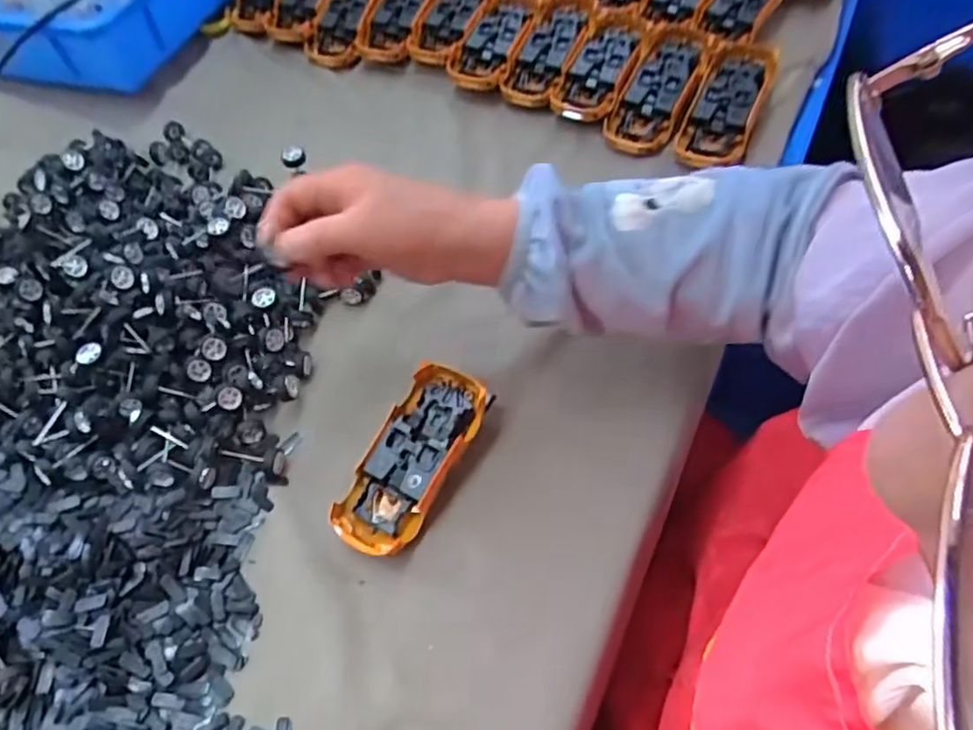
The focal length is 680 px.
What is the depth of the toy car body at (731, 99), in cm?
58.4
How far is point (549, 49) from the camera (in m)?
0.642
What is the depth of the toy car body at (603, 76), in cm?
63.2
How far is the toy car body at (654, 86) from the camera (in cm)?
60.8
